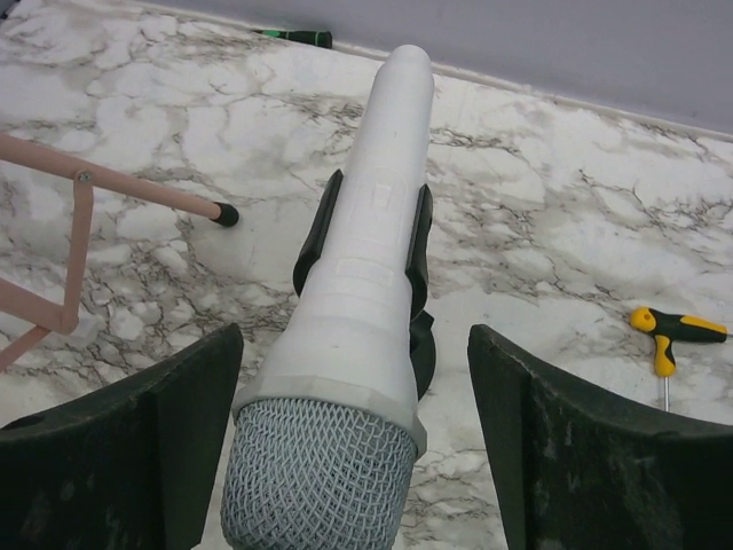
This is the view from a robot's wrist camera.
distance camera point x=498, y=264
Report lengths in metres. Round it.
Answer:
approximately 0.40 metres
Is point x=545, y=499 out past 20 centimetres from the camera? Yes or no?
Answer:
no
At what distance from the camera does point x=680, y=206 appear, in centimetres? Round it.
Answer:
approximately 43 centimetres
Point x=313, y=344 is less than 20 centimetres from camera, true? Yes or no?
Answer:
yes
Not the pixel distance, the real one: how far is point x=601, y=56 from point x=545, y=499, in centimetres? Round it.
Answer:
approximately 48 centimetres
